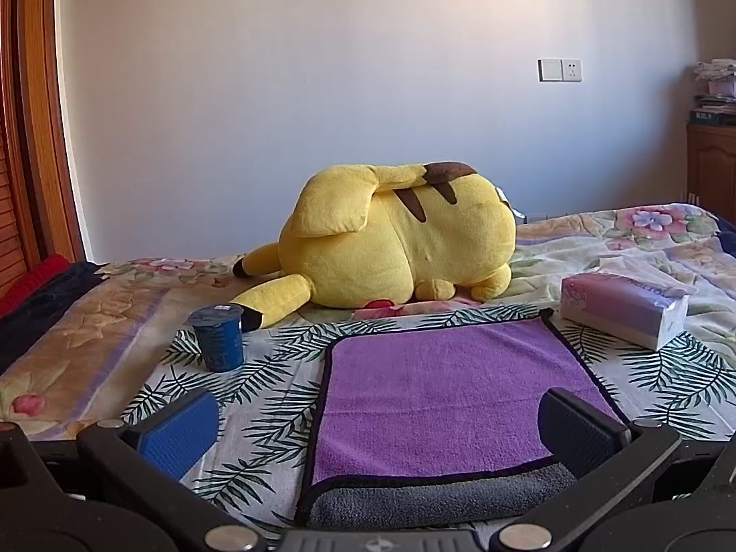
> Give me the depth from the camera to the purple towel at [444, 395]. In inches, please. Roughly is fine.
~19 in
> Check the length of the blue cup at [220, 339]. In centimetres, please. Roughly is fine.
~8 cm
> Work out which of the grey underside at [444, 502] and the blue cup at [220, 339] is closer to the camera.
the grey underside
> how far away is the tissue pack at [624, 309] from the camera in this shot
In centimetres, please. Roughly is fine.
~54 cm
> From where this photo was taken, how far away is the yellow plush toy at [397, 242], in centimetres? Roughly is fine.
~75 cm
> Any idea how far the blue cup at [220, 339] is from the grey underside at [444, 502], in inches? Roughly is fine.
~13 in
